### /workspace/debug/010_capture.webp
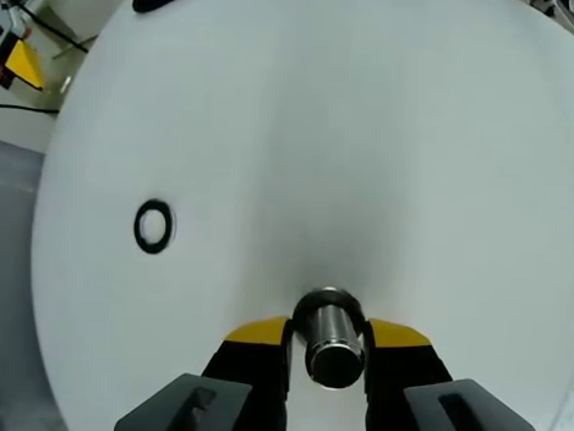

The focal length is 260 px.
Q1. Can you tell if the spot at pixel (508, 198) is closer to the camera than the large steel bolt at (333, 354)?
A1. no

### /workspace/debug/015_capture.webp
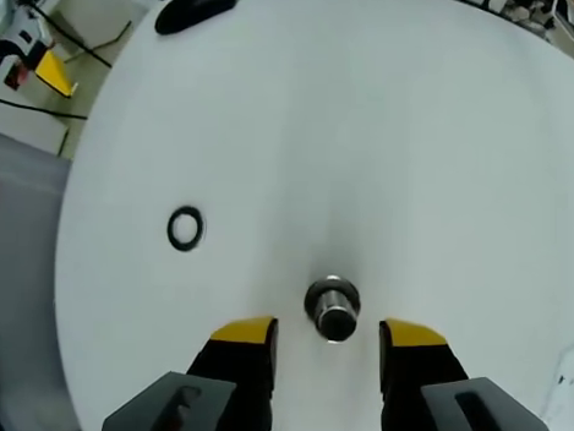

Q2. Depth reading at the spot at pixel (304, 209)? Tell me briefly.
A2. Looks like 18 cm.

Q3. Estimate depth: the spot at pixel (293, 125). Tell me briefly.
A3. About 19 cm from the camera.

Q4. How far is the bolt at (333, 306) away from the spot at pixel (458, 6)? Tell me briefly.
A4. My estimate is 39 cm.

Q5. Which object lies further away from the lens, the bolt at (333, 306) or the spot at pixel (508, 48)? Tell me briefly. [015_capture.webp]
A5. That's the spot at pixel (508, 48).

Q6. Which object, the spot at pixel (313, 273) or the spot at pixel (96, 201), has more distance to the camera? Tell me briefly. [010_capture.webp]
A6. I think the spot at pixel (96, 201).

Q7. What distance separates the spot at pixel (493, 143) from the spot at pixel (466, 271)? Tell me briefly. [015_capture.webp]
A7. ~12 cm

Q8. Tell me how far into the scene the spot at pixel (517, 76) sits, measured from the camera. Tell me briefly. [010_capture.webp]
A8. It's roughly 14 cm from the lens.

